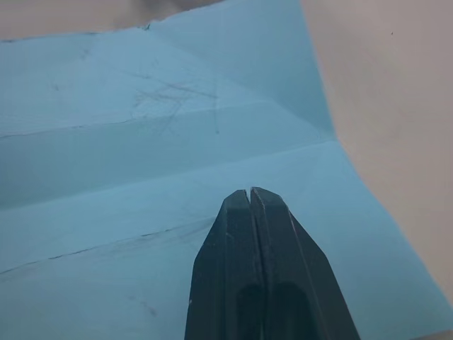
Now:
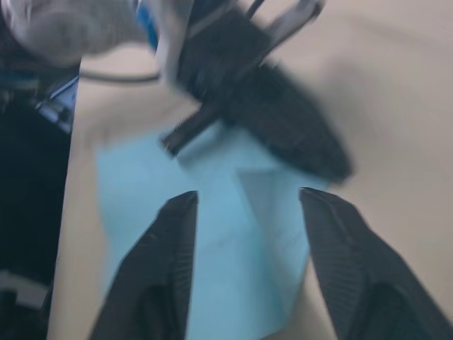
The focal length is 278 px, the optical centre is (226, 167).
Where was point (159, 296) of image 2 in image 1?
on the gripper
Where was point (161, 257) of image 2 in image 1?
on the gripper
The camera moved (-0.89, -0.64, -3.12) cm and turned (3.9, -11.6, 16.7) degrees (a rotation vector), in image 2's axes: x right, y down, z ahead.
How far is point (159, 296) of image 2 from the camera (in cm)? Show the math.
Same point in image 1: it moves with the camera, so can't triangulate
Depth by eye ≈ 6.0 cm
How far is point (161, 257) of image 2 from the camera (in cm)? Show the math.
Same point in image 1: it moves with the camera, so can't triangulate
Depth by eye ≈ 6.3 cm
